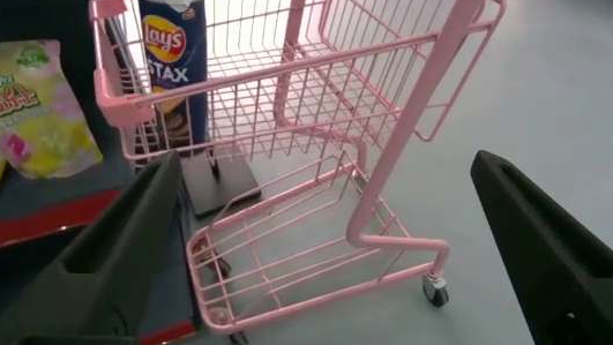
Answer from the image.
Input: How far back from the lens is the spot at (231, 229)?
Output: 1125 millimeters from the camera.
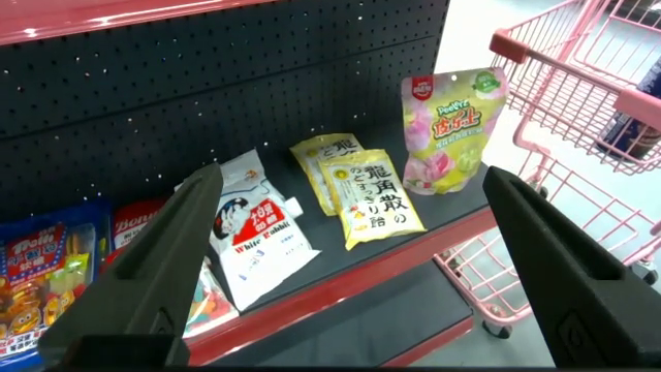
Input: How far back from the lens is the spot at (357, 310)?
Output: 863 millimeters from the camera.
